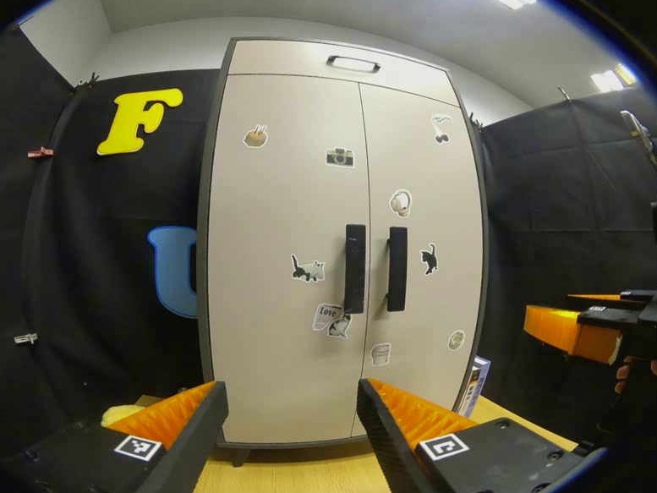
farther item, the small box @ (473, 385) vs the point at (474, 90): The point at (474, 90).
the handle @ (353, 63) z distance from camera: 44.7 cm.
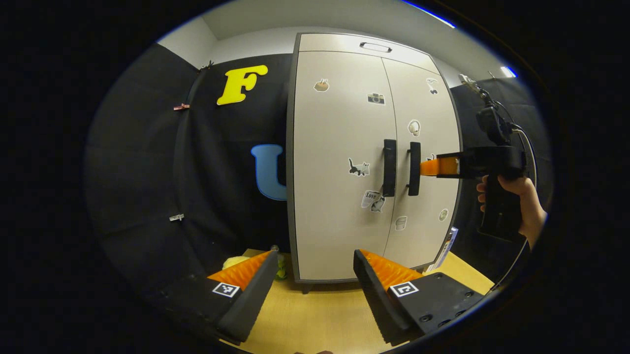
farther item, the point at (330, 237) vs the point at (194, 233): The point at (194, 233).
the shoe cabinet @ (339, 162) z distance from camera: 36.0 cm.
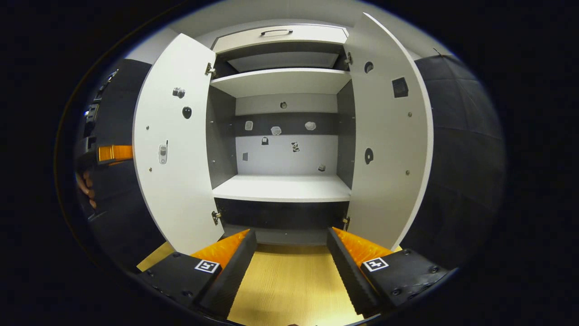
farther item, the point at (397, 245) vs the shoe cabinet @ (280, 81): The shoe cabinet @ (280, 81).
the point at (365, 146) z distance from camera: 31.4 cm.
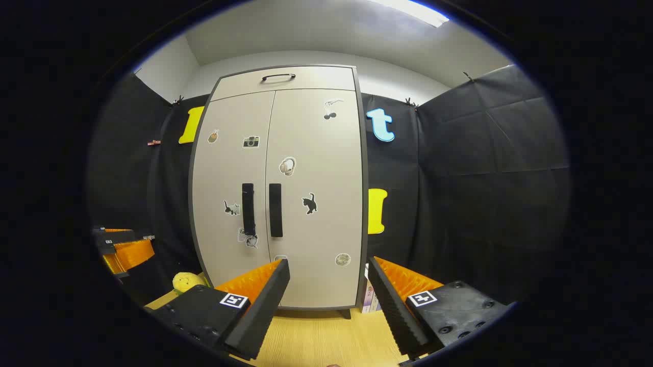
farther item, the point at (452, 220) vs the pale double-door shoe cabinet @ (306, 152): The point at (452, 220).
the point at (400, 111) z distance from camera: 83.4 cm.
